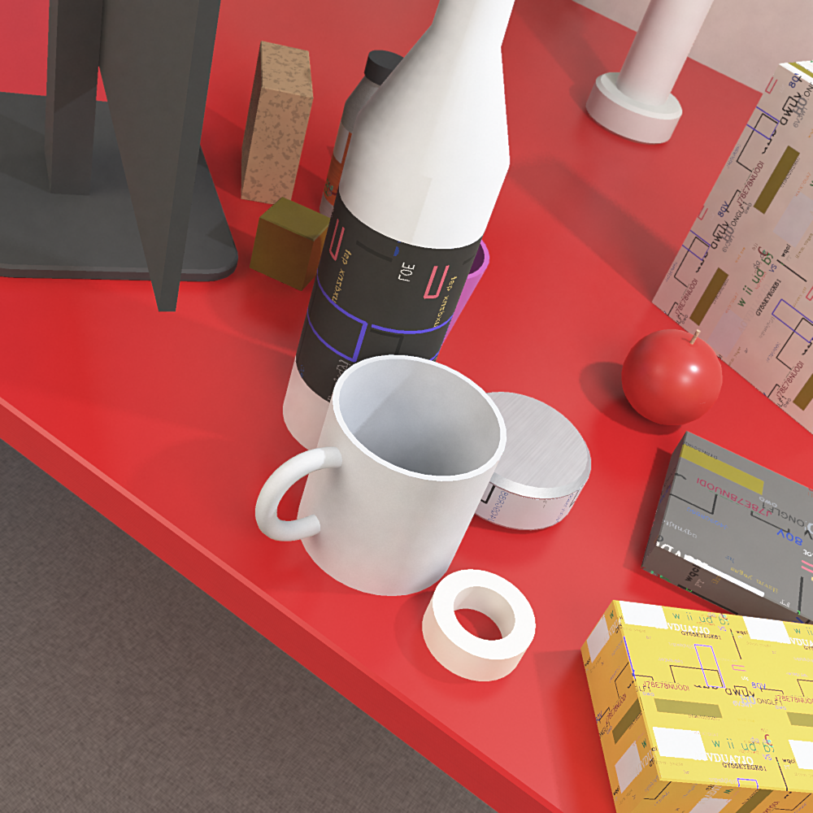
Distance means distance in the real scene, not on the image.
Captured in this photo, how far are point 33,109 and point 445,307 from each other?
410mm

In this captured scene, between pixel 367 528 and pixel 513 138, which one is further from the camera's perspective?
pixel 513 138

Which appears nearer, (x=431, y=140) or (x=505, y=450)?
(x=431, y=140)

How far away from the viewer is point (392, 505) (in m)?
0.455

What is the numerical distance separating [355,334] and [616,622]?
0.626ft

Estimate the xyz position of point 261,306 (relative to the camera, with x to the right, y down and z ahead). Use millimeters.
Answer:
(-95, -65, 646)

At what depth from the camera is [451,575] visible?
19.49 inches

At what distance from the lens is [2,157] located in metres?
0.674

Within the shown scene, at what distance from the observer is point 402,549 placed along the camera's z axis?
47.5 centimetres

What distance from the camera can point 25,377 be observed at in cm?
54.3

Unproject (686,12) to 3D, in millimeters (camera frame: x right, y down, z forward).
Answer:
(268, -376, 943)

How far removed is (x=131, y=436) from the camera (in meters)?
0.532

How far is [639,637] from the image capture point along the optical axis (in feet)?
1.527

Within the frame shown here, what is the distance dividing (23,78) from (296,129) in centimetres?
24.5

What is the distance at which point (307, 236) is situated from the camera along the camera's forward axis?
64.4cm

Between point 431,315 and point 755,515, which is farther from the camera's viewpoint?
point 755,515

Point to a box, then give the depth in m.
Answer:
[276,123], 0.696 m

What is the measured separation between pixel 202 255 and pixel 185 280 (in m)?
0.023
